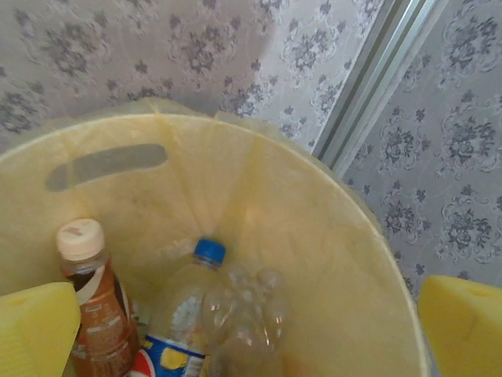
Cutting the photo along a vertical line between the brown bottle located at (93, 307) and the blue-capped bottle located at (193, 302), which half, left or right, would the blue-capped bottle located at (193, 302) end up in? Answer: right
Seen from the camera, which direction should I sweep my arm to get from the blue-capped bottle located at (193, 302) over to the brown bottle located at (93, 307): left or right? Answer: left
